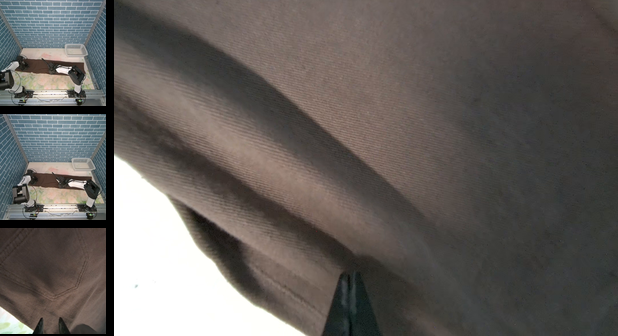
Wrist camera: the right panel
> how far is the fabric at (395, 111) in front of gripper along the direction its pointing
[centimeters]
5 cm
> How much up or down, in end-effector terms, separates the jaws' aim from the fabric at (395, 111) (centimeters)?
up by 7 cm
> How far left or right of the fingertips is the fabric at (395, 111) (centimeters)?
right by 3 cm
